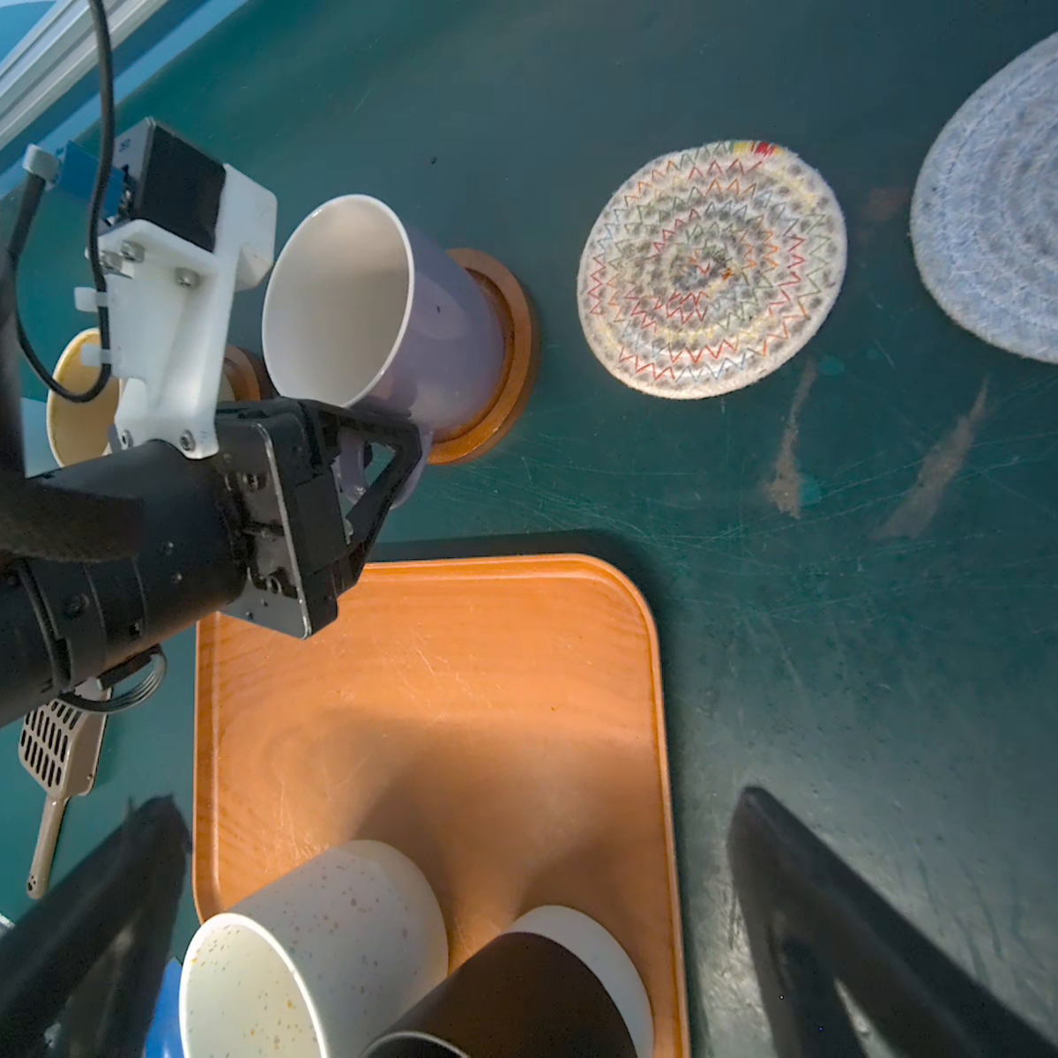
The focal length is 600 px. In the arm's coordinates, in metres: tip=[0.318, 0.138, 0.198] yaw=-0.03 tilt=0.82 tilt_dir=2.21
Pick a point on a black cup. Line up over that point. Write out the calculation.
Black cup: at (523, 1001)
Spot straight below the gripper: (684, 673)
Offset right in the image ~ -0.042 m
Offset up in the image ~ -0.094 m
Image right, in the arm's axes = (cos(yaw), sin(yaw)) = (cos(-0.03), sin(-0.03)) = (1.000, -0.030)
Image up, in the arm's axes = (-sin(yaw), cos(yaw)) = (0.030, 1.000)
Move = offset right * image right + offset up * image up = -0.042 * (1.000, -0.030) + (-0.094) * (0.030, 1.000) = (-0.045, -0.093) m
Goal = tip + move = (0.318, 0.138) + (-0.045, -0.093) = (0.273, 0.045) m
Distance to move = sqrt((-0.045)**2 + (-0.093)**2) = 0.103 m
Lined up before moving (within 0.02 m)? 0.103 >= 0.02, so no
